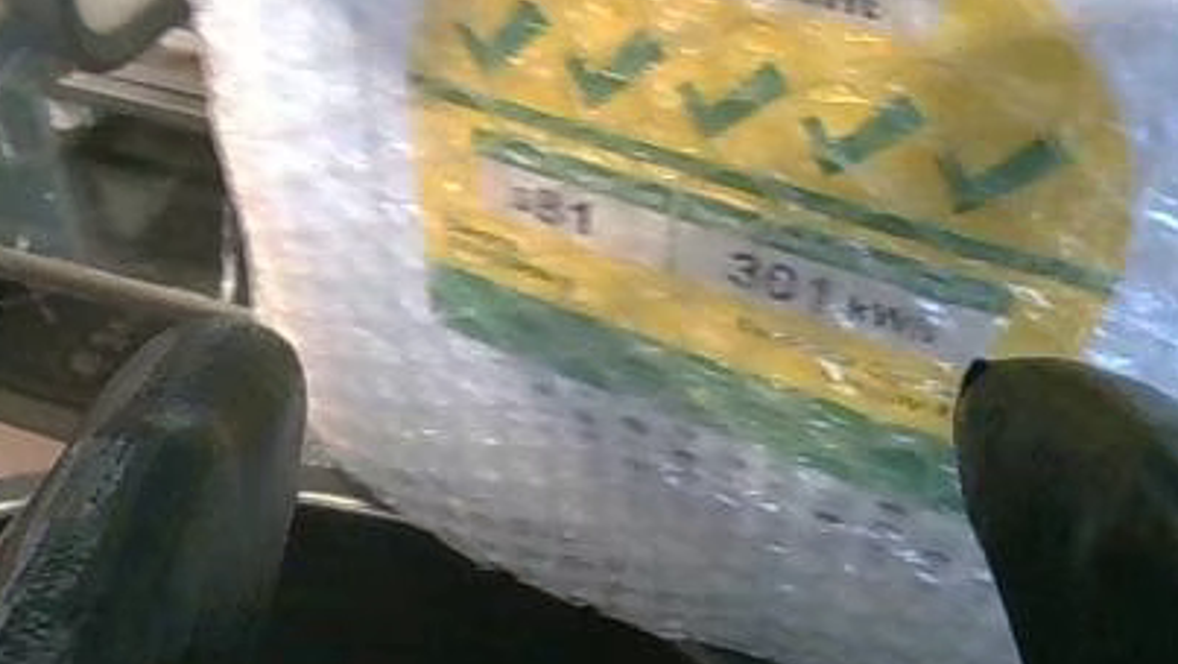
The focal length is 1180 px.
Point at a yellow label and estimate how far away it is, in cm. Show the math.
Pixel: (767, 147)
Edges: (425, 16), (1117, 268)
Span in the image = √((1117 - 425)² + (268 - 16)²) = 736 px
Physical span ≈ 8.2 cm
Distance from the camera = focal length · physical span / span in the image = 1180 · 8.2 / 736 = 13.1 cm
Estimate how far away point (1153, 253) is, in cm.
11.9
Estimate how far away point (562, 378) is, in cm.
17.8
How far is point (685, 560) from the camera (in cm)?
19.4
